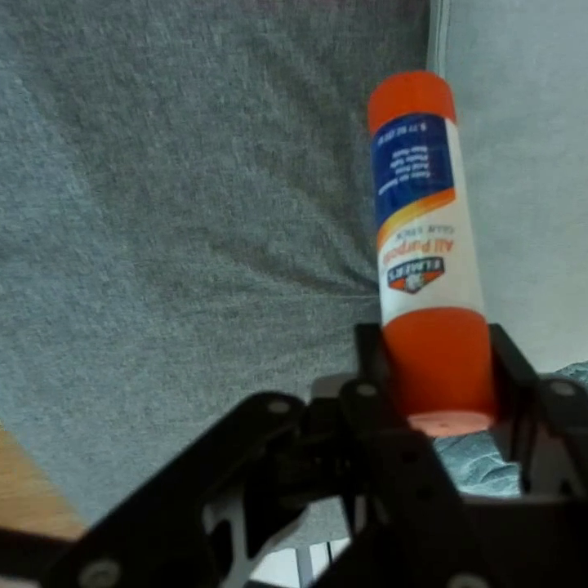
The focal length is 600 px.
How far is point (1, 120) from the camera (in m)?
0.604
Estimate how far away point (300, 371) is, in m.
0.922
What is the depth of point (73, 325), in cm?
82.8
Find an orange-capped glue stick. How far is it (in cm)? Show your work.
Position in the image: (432, 300)
Edge pixels: (378, 261), (475, 247)
Size in pixels = sqrt((475 - 378)^2 + (261 - 247)^2) = 98 px
Actual size ≈ 2.7 cm
Distance = focal length * actual size / size in pixels = 600 * 2.7 / 98 = 16.5 cm
